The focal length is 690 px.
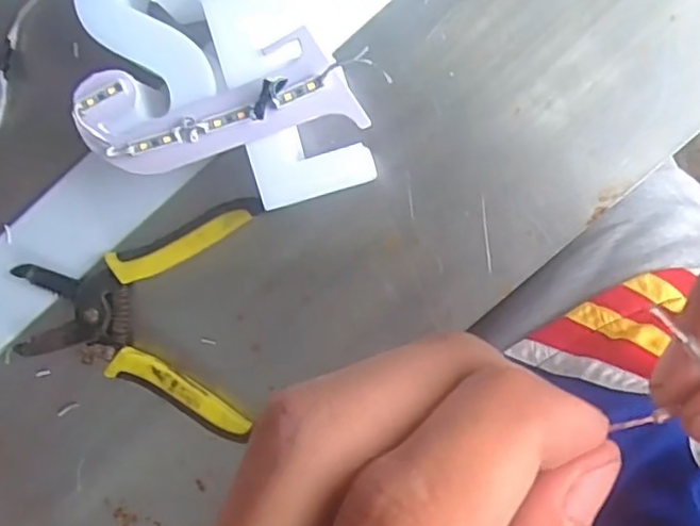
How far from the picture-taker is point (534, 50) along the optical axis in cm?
36.1

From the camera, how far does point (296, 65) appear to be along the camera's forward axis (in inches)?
12.81

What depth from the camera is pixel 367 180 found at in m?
0.369

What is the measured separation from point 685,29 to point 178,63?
257 mm

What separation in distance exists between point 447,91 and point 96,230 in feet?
0.695

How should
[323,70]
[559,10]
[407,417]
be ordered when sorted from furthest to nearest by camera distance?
[559,10]
[323,70]
[407,417]

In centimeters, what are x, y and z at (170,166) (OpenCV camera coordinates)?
(-8.8, -4.7, 33.7)

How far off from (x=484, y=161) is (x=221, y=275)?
15.9 centimetres

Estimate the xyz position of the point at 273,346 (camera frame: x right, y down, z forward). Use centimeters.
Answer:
(-4.4, 4.8, 39.6)

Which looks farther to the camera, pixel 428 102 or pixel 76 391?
pixel 76 391

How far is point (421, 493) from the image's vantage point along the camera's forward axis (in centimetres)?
8.2

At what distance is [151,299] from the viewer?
395mm

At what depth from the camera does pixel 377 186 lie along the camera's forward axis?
0.376 meters

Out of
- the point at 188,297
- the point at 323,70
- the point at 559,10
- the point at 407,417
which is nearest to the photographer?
the point at 407,417

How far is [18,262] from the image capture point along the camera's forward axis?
39.9 cm

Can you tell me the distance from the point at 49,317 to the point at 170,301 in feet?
0.236

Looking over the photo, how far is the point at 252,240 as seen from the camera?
38.7 centimetres

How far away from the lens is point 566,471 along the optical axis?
0.101 meters

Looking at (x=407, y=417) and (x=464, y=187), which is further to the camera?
(x=464, y=187)

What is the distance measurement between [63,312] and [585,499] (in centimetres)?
35.7

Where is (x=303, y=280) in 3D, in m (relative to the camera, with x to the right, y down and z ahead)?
(-0.026, 0.010, 0.391)

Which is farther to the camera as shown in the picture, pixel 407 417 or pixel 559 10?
pixel 559 10

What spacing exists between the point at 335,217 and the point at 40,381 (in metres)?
0.203
